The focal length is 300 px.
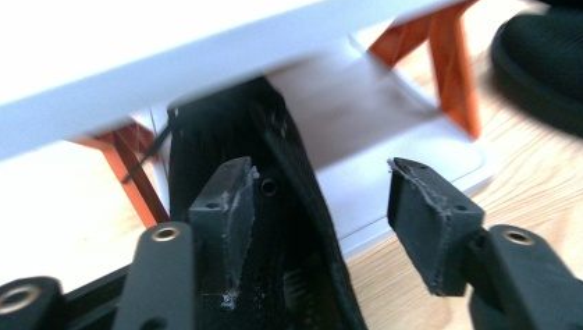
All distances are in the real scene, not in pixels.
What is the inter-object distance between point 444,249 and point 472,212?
11mm

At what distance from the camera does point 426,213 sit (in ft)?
0.265

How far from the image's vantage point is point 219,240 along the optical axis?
7.5 cm

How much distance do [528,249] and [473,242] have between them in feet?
0.036

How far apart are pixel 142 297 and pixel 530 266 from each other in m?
0.072

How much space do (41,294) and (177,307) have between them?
0.091ft

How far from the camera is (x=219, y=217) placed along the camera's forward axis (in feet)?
0.241

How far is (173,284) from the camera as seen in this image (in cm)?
5.5

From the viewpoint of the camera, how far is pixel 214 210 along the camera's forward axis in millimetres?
73

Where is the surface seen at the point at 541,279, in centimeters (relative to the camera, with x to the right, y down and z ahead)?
(4.6, 2.1, 5.4)

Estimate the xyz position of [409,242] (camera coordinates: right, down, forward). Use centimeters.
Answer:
(3.5, 2.3, 9.0)

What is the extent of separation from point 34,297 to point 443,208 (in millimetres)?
88

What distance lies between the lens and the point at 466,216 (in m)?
0.072

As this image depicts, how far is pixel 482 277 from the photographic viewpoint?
2.60 inches

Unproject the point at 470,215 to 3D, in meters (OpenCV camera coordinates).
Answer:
(0.043, 0.012, 0.072)

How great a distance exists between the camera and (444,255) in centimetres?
7.5

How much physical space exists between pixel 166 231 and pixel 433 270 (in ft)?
0.222

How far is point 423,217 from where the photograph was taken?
0.082m
